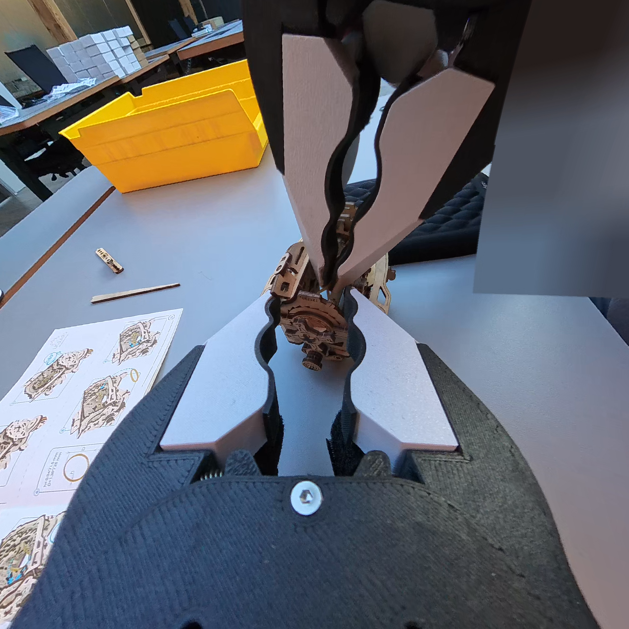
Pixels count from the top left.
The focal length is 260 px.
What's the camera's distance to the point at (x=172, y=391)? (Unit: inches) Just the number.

3.0

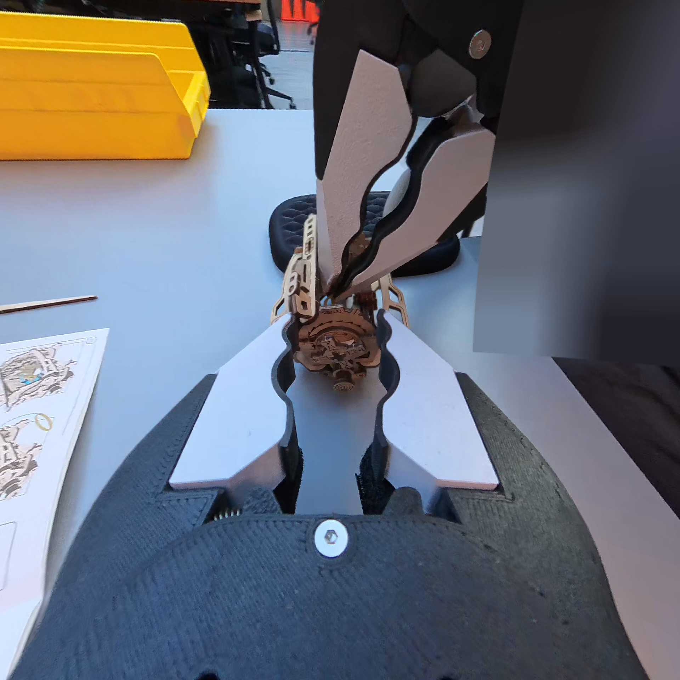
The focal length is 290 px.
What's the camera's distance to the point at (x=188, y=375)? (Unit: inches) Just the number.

7.4

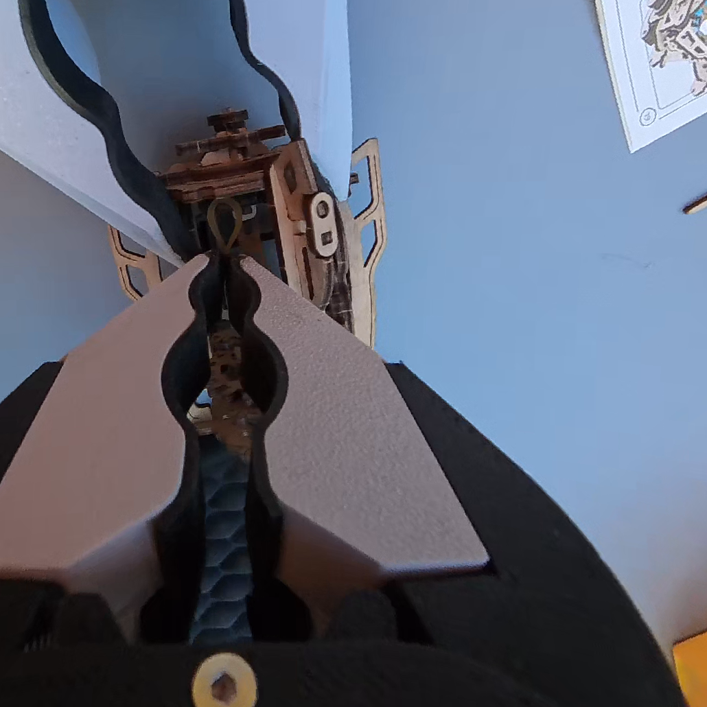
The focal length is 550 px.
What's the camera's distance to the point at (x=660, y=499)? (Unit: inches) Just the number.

12.9

